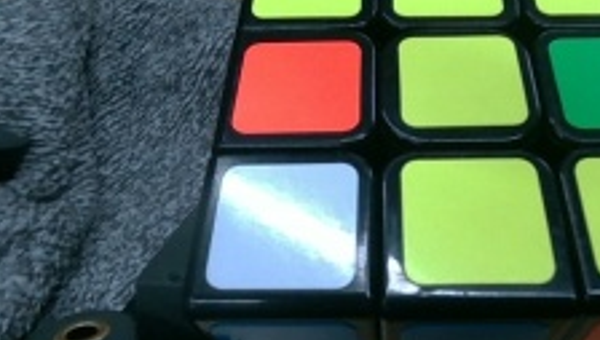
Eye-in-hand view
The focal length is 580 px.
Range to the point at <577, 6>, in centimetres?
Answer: About 7.4 cm from the camera.
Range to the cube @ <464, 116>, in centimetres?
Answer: About 6.6 cm from the camera.
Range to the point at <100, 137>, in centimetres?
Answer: About 17.9 cm from the camera.
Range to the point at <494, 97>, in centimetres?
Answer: About 6.7 cm from the camera.
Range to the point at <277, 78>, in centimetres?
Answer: About 7.1 cm from the camera.
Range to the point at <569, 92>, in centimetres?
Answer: About 6.7 cm from the camera.
